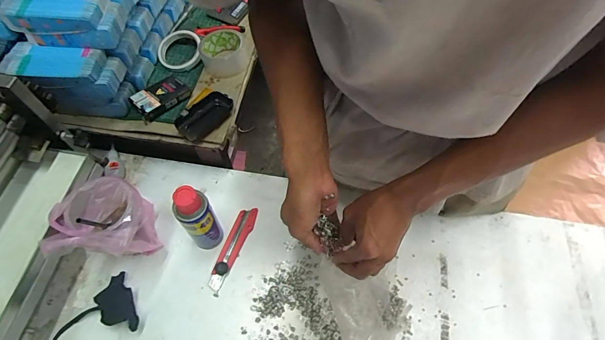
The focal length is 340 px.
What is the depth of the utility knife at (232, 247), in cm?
60.7
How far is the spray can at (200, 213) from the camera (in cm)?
54.9
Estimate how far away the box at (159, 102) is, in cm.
65.0
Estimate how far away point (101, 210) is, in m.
0.474
